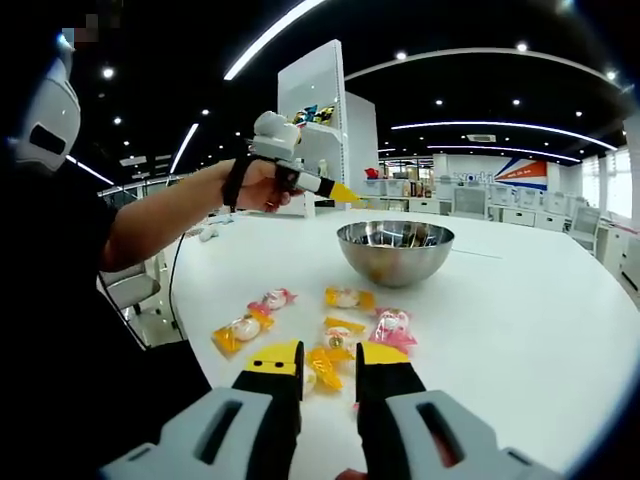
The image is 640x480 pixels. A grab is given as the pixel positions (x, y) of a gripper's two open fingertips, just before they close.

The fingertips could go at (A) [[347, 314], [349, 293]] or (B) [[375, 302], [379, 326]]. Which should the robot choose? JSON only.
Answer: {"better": "A", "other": "slips"}

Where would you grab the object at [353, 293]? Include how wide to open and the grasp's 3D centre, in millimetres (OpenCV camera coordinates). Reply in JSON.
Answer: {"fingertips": [[317, 303], [376, 299]], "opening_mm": 86, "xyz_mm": [26, 88, 294]}

